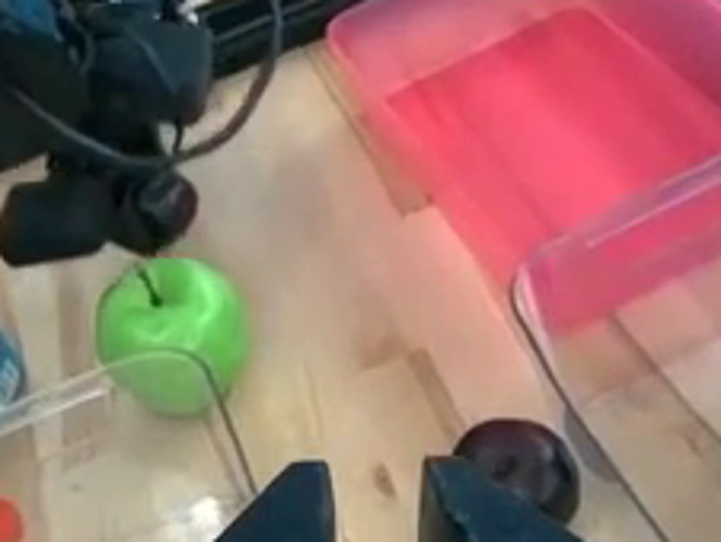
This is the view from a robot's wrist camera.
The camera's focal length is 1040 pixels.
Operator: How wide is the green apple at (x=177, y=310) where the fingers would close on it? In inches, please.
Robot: 3.2 in
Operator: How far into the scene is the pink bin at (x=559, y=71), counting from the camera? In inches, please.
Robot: 26.0 in
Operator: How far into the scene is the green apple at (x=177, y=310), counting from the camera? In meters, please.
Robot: 0.528 m
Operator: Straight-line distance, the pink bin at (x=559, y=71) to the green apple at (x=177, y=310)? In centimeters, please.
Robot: 30.6 cm
